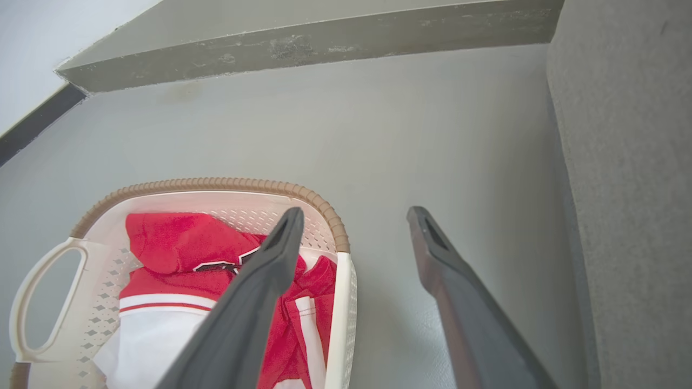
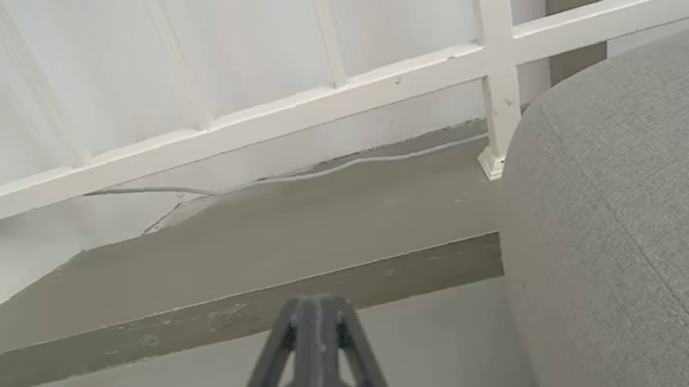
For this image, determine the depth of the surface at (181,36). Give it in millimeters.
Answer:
981 mm.
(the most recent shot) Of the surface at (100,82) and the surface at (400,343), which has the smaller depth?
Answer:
The surface at (400,343).
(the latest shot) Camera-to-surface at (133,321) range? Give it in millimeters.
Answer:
785 mm.
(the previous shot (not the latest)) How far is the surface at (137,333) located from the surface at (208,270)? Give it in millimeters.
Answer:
82 mm.
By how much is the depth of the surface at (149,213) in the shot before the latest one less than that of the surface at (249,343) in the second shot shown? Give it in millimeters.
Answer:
511 mm.
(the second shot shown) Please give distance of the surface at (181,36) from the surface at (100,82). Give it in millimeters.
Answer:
167 mm.
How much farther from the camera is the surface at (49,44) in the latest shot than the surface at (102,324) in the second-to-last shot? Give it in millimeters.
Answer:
669 mm.
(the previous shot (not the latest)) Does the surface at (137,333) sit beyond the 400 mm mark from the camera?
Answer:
No.
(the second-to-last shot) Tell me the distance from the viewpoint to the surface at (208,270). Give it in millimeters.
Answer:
272 mm.
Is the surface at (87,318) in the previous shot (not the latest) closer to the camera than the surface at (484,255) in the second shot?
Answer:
Yes.
